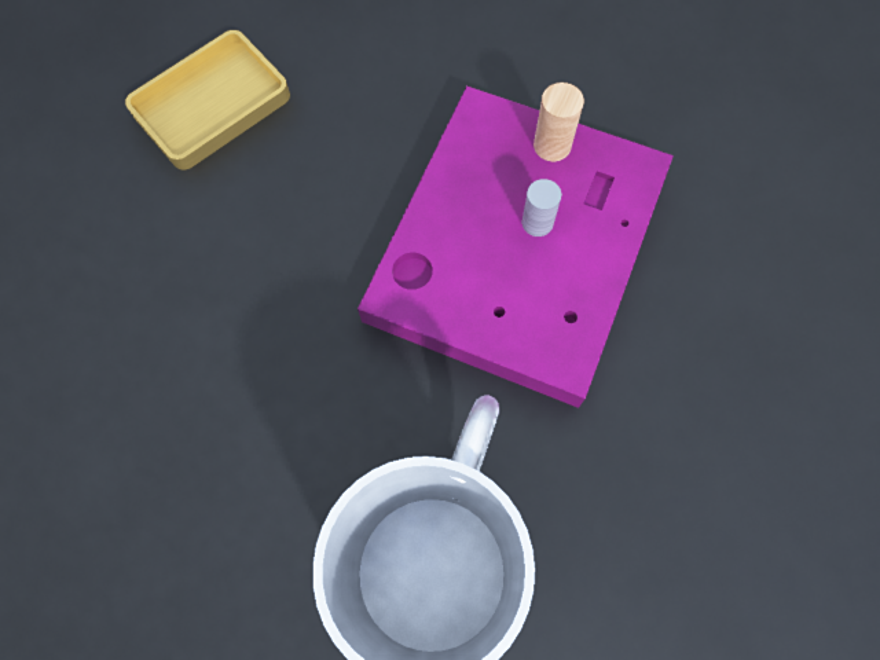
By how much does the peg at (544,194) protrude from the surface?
29 mm.

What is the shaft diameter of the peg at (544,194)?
16 mm.

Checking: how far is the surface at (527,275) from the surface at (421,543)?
140 mm.

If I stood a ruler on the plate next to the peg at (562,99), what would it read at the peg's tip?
39 mm.

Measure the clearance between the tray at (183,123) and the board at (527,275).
99 mm.

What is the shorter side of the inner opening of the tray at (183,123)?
51 mm.

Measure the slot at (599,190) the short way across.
10 mm.

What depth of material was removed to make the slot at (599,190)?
4 mm.

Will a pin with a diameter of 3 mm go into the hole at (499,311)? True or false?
True.

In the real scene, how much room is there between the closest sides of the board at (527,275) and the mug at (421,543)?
37 mm.

